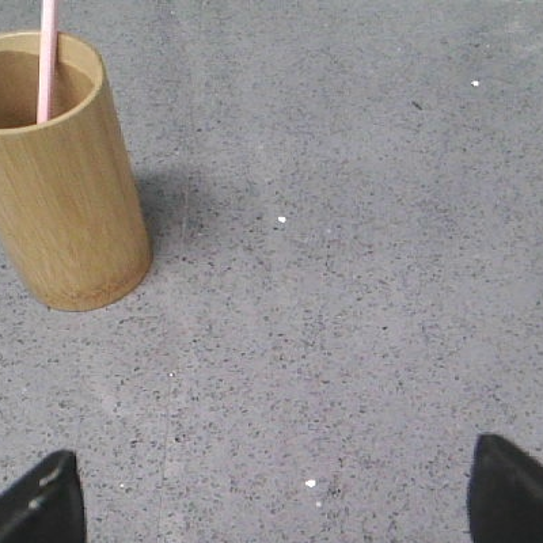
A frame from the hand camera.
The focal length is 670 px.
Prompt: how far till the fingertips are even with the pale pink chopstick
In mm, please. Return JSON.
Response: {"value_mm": 251}

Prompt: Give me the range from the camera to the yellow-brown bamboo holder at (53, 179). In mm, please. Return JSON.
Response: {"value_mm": 310}

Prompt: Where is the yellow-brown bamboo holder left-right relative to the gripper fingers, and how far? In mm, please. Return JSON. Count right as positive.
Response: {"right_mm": -105}

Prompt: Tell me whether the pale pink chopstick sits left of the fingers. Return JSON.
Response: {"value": true}

